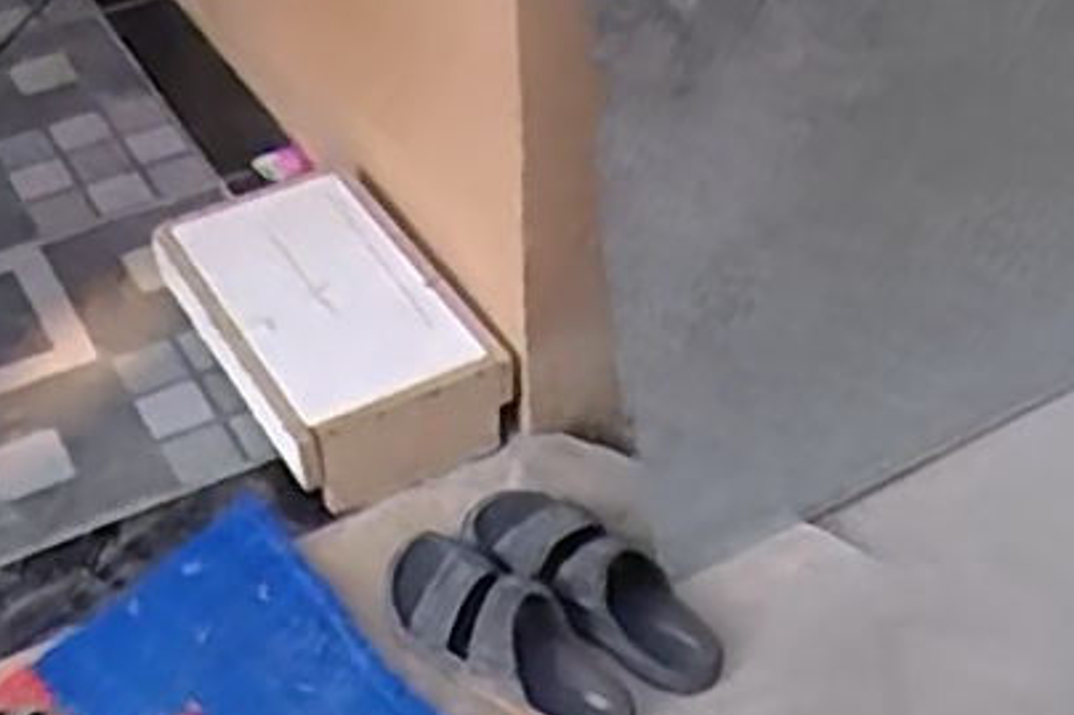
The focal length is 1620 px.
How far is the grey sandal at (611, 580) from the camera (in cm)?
188.3
